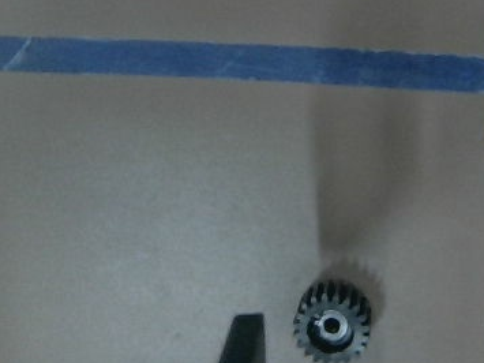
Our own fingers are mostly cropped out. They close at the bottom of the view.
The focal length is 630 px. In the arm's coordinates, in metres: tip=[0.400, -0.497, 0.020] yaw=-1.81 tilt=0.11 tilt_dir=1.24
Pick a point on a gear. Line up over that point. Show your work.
Gear: at (333, 315)
Where the gripper would land: (378, 310)
Offset right in the image ~ -0.012 m
Offset up in the image ~ 0.000 m
Image right, in the arm's axes = (cos(yaw), sin(yaw)) = (cos(-1.81), sin(-1.81)) = (-0.237, -0.972)
Image up, in the arm's axes = (-sin(yaw), cos(yaw)) = (0.972, -0.237)
Move = offset right * image right + offset up * image up = -0.012 * (-0.237, -0.972) + 0.000 * (0.972, -0.237) = (0.003, 0.012) m
Target = tip + move = (0.400, -0.497) + (0.003, 0.012) = (0.403, -0.485) m
Distance to move = sqrt(0.003**2 + 0.012**2) = 0.012 m
Lined up before the move (within 0.02 m)? 0.012 < 0.02, so yes
